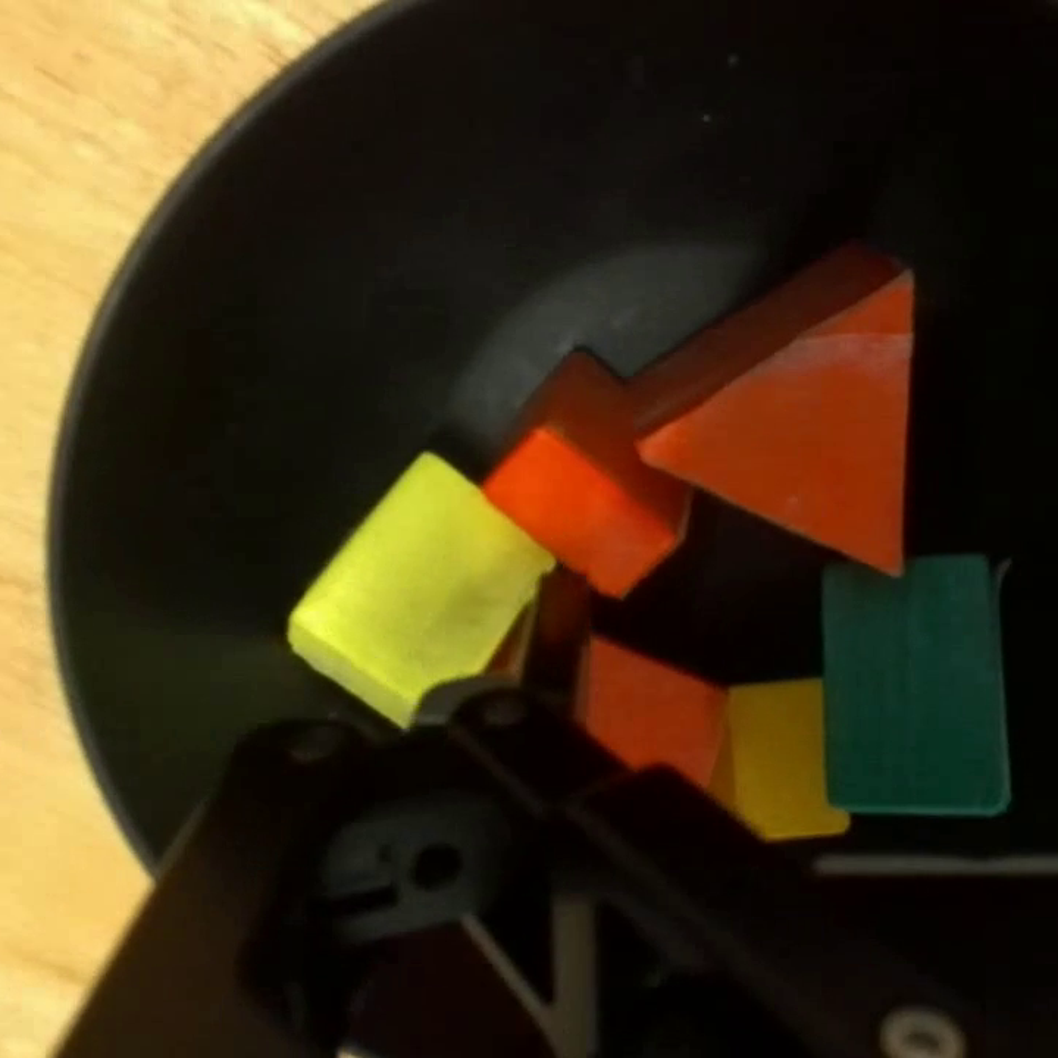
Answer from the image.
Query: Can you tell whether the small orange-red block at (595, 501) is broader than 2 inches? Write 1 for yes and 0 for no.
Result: 0
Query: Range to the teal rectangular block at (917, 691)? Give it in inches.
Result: About 6.5 inches.
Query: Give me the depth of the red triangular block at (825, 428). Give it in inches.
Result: About 6.2 inches.
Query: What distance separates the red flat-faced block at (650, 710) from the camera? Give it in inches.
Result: About 7.0 inches.
